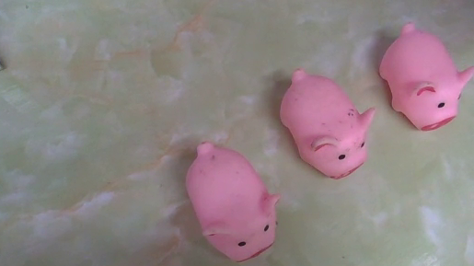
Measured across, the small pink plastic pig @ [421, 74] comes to 4 centimetres.
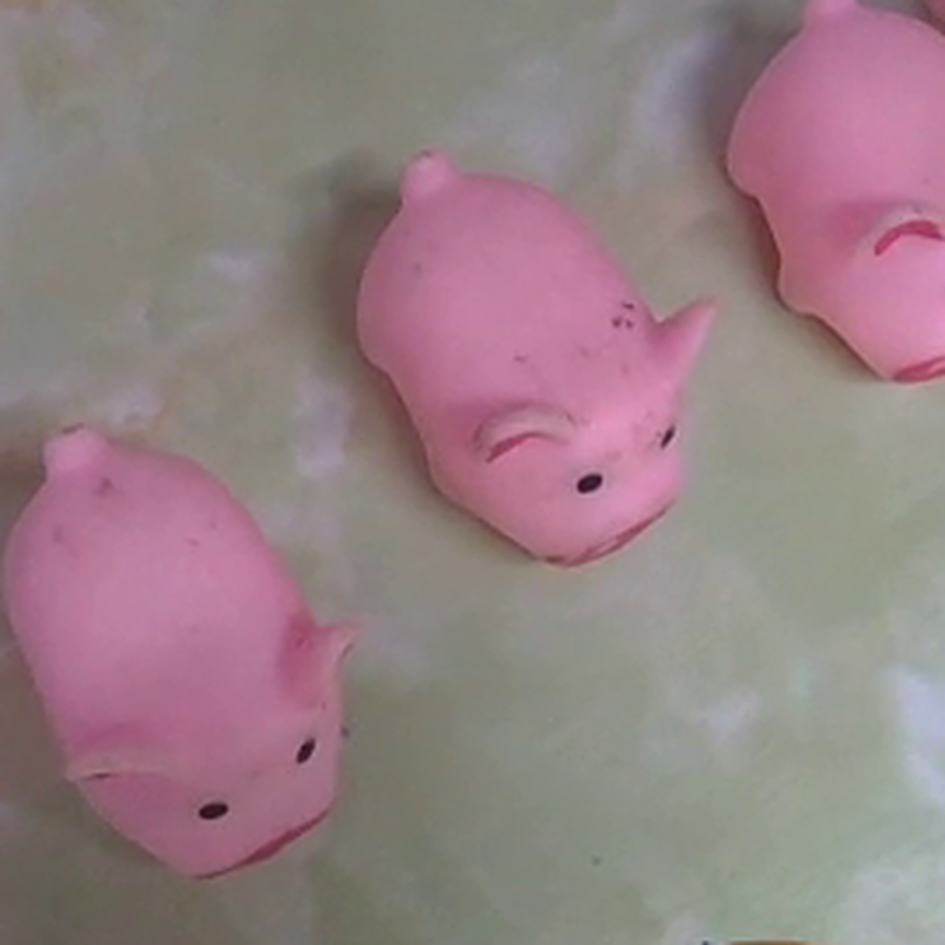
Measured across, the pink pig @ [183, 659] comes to 3 centimetres.
